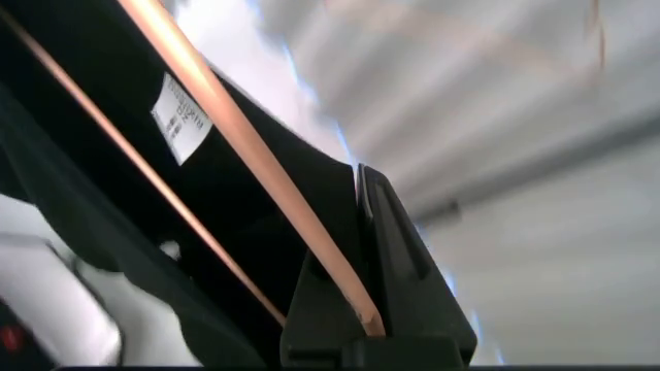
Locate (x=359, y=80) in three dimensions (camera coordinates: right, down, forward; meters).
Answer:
(0.126, -0.404, 1.302)

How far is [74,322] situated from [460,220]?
1.222 metres

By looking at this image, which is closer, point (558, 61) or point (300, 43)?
point (558, 61)

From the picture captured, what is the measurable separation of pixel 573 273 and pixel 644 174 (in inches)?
15.20

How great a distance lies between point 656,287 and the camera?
91.7cm

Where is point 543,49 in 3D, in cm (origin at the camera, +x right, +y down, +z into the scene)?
(57.5, -35.7, 87.7)

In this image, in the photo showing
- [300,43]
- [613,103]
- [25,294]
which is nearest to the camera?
[25,294]

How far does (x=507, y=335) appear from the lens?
1392mm

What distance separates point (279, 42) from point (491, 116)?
3.026 ft

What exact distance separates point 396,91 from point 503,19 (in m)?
0.437

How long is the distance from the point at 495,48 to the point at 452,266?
89.5cm

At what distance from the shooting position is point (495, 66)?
985mm

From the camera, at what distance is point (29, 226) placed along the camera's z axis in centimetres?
83.9

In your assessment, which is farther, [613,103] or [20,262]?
[613,103]

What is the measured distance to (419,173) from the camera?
128.9cm

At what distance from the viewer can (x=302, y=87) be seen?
4.711 feet

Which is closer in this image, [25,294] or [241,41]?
[25,294]

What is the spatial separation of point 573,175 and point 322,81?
39.53 inches

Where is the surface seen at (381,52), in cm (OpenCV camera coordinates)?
(19.1, -47.0, 118.1)

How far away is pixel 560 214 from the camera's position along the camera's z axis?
102.5 cm

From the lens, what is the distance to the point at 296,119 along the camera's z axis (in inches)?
53.59

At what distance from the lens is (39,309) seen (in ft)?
2.014

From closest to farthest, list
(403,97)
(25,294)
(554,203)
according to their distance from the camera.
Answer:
1. (25,294)
2. (554,203)
3. (403,97)
